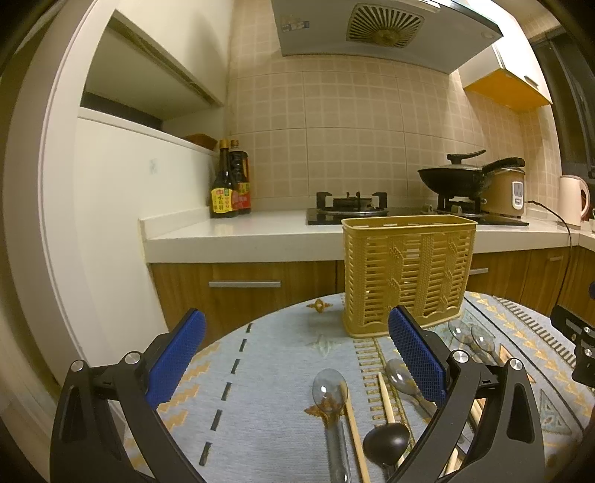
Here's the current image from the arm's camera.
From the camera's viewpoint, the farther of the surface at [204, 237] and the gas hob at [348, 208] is the gas hob at [348, 208].
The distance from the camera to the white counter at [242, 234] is 40cm.
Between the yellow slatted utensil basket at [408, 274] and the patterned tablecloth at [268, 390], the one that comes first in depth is the patterned tablecloth.
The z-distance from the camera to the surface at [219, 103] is 82cm.
